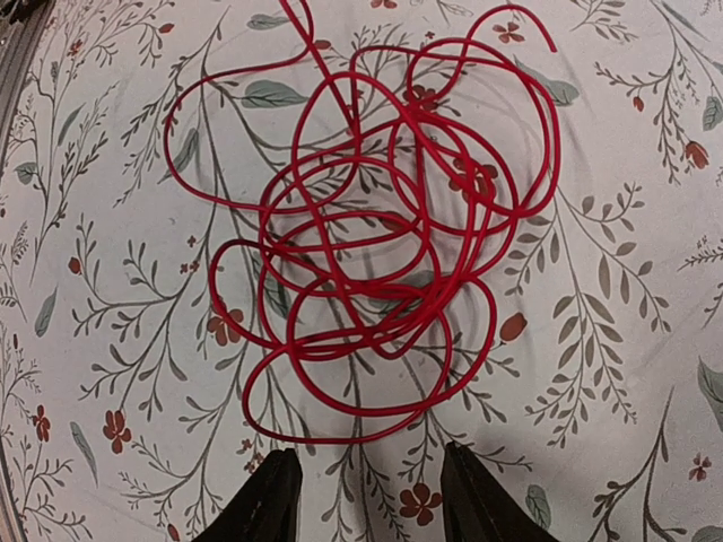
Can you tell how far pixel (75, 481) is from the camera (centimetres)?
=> 12.9
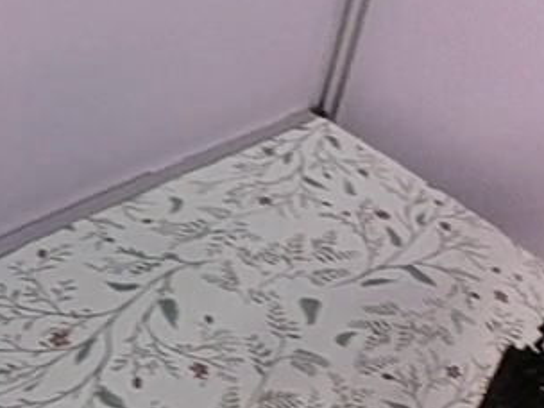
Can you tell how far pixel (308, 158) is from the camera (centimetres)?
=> 69.3
